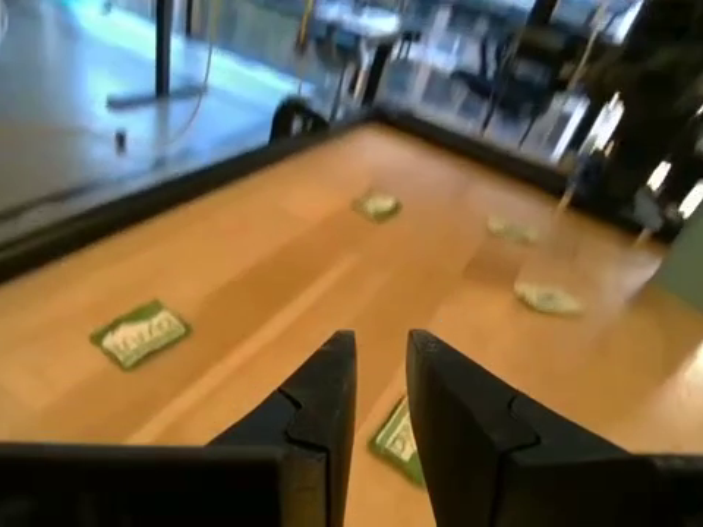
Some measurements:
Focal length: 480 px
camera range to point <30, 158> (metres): 1.946
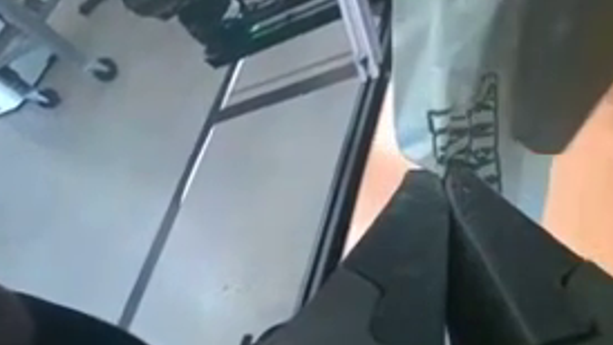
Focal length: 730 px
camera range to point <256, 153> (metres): 2.215
